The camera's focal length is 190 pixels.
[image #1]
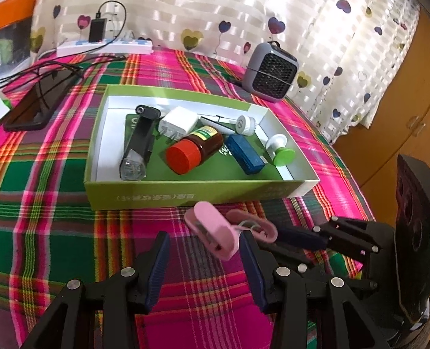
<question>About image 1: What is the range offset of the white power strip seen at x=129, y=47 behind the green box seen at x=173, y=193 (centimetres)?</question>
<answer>21.4</answer>
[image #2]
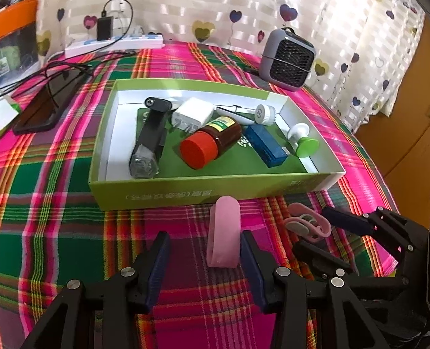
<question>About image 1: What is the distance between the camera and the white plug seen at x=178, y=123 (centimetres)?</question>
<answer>19.2</answer>
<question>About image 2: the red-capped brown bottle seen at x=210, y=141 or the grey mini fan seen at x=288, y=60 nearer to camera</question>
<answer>red-capped brown bottle</answer>
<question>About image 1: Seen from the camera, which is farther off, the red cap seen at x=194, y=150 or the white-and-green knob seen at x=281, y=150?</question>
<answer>white-and-green knob</answer>
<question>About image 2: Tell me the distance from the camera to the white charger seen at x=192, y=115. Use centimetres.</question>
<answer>17.9</answer>
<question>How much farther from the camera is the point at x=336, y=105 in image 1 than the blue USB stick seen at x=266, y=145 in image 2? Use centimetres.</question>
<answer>59.1</answer>
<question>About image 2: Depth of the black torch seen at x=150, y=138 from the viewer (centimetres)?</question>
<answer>13.6</answer>
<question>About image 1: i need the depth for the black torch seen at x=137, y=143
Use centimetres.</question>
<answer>14.2</answer>
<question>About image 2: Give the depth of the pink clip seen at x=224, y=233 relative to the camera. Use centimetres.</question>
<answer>11.4</answer>
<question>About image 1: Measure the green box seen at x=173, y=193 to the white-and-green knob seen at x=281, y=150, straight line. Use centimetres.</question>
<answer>15.1</answer>
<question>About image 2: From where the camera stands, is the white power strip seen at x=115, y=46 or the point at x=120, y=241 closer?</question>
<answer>point at x=120, y=241</answer>
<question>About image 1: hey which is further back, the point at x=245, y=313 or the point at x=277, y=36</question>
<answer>point at x=277, y=36</answer>
